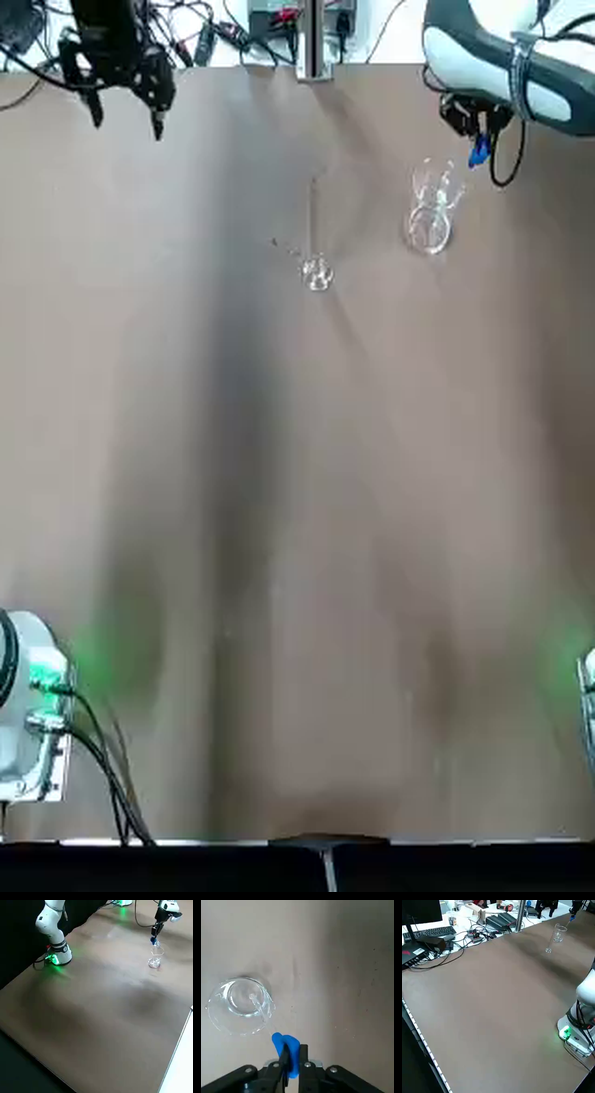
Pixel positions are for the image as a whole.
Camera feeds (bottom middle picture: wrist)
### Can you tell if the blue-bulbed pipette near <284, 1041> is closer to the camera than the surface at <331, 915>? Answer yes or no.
yes

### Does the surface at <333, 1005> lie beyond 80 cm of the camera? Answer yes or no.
no

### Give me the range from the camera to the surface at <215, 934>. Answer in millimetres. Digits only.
322

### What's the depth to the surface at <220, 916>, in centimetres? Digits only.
32

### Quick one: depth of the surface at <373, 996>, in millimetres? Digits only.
443

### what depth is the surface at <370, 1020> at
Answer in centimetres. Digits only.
45

